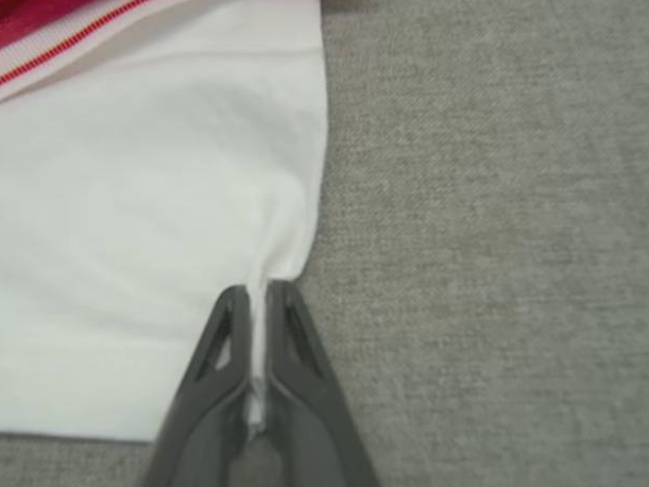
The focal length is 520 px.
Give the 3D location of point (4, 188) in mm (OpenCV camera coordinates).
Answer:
(-65, -11, 99)

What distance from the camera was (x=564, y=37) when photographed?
128mm

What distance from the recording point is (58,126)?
10.5cm

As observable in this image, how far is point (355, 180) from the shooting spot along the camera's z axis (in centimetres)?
10.6

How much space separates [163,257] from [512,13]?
103mm

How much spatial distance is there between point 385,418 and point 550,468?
0.078 feet

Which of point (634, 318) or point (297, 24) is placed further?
point (297, 24)

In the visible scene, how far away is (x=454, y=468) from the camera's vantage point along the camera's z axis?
83 millimetres

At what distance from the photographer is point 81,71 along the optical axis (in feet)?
0.368

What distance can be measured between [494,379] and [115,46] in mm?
104

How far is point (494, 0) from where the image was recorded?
0.441 feet

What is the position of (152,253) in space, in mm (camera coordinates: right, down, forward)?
(-32, 2, 95)

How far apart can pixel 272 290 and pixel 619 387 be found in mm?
55

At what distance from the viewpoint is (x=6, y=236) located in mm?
94

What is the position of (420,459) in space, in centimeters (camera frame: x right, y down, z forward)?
(1.4, 3.2, 8.4)

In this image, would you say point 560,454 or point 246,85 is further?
point 246,85

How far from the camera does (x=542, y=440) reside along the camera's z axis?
0.085 metres

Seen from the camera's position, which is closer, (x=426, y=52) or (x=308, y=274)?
(x=308, y=274)

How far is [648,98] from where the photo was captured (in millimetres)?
119

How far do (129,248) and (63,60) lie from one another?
52mm

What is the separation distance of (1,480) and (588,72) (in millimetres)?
140
